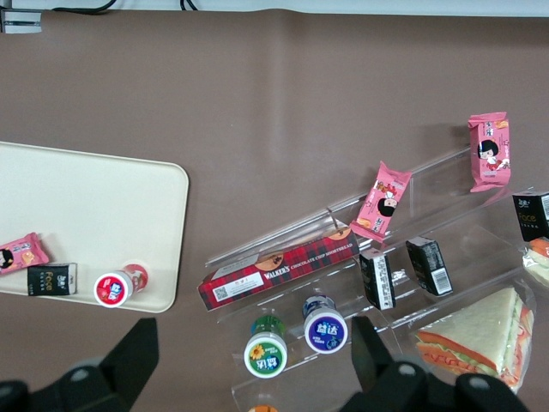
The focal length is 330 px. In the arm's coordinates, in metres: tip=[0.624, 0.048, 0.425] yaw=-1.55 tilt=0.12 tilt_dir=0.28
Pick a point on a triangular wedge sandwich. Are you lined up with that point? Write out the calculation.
Triangular wedge sandwich: pixel (480, 338)
Where the gripper would land: (282, 234)
Offset right in the picture ≈ 0.224 m
Offset up in the picture ≈ -0.099 m
Picture right, in the arm's axes = (cos(yaw), sin(yaw)) = (cos(-1.55), sin(-1.55)) = (0.021, -1.000)
Picture up, in the arm's axes = (-sin(yaw), cos(yaw)) = (1.000, 0.021)
Move = offset right * picture right + offset up * picture up = 0.224 * (0.021, -1.000) + (-0.099) * (1.000, 0.021) = (-0.094, -0.226) m
Goal = tip + move = (0.624, 0.048) + (-0.094, -0.226) = (0.530, -0.178) m
Distance to move = sqrt((-0.094)^2 + (-0.226)^2) = 0.245 m
Lined up (within 0.02 m)? 0.245 >= 0.02, so no
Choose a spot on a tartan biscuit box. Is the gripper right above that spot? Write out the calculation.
Tartan biscuit box: pixel (280, 271)
Where the gripper would land: (282, 234)
Offset right in the picture ≈ -0.001 m
Offset up in the picture ≈ -0.044 m
Picture right, in the arm's axes = (cos(yaw), sin(yaw)) = (cos(-1.55), sin(-1.55)) = (0.021, -1.000)
Picture up, in the arm's axes = (-sin(yaw), cos(yaw)) = (1.000, 0.021)
Move = offset right * picture right + offset up * picture up = -0.001 * (0.021, -1.000) + (-0.044) * (1.000, 0.021) = (-0.044, 0.000) m
Goal = tip + move = (0.624, 0.048) + (-0.044, 0.000) = (0.580, 0.048) m
Distance to move = sqrt((-0.044)^2 + 0.000^2) = 0.044 m
Lined up (within 0.02 m)? 0.044 >= 0.02, so no
